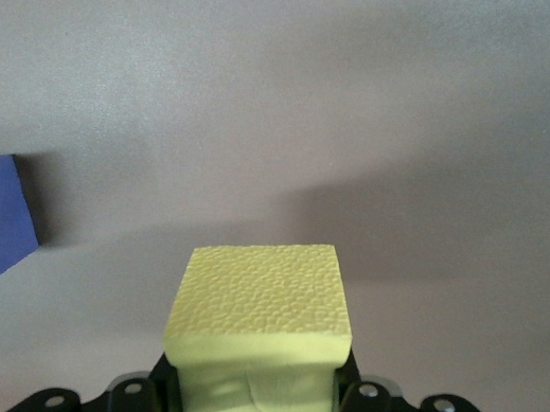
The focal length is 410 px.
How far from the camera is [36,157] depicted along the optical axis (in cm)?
25.1

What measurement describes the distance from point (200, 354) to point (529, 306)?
23.7 cm

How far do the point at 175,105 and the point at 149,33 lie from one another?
0.04 meters

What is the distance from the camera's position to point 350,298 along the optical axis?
27.0cm

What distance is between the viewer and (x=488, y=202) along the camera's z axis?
9.58 inches

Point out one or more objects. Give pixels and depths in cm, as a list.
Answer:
- yellow block [260,323]: 12.9 cm

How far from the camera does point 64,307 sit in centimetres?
28.6

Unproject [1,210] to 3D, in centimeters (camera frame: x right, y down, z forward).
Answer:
(-15.8, 0.3, 24.0)

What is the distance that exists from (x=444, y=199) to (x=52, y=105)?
237 mm

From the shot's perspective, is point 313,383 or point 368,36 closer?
point 313,383

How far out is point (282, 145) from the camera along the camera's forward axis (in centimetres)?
23.9

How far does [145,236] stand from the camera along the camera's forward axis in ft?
0.87

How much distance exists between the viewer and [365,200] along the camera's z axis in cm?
24.7

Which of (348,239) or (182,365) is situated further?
(348,239)

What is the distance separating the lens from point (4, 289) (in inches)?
11.21

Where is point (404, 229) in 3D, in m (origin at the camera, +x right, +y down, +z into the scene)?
(0.080, 0.015, 0.252)

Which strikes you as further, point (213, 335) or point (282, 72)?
point (282, 72)

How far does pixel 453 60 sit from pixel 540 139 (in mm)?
70
